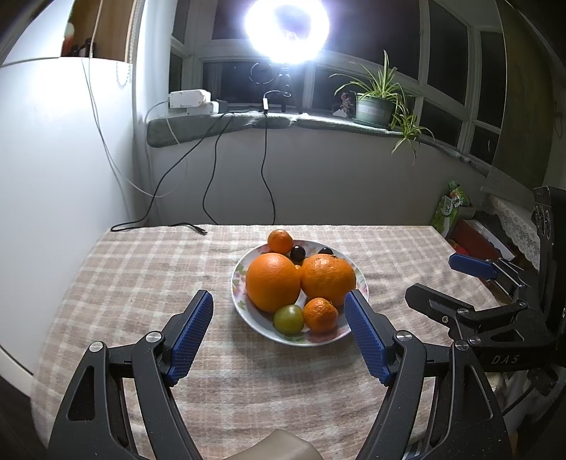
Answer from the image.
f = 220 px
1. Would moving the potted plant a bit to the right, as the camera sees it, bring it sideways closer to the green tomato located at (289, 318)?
No
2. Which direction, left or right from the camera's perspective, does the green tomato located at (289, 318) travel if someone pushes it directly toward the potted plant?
Right
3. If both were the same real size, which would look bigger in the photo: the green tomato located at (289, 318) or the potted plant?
The green tomato
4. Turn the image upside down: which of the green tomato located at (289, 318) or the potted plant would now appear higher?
The green tomato
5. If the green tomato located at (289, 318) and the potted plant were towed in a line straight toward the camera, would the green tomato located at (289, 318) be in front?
Yes
